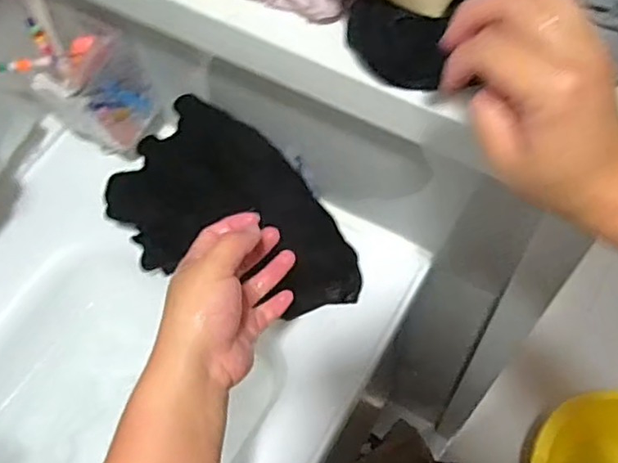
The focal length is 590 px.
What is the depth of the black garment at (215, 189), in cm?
59.2
